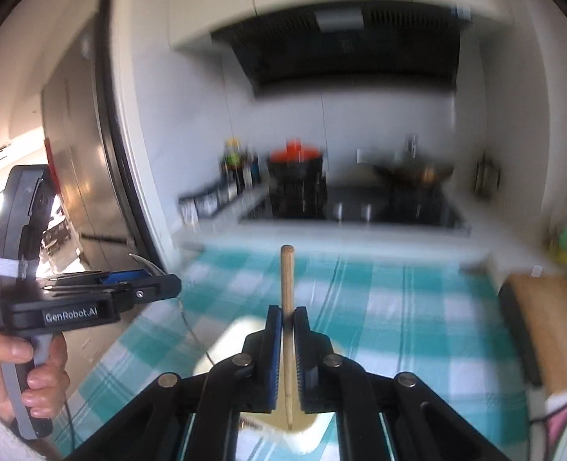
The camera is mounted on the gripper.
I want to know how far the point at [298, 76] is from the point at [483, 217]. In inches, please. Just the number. 35.1
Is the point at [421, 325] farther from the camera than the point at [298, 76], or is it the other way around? point at [298, 76]
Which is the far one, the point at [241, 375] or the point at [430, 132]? point at [430, 132]
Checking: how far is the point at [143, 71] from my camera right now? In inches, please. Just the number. 23.5
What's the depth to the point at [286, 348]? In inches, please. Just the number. 4.6
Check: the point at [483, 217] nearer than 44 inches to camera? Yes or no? Yes.
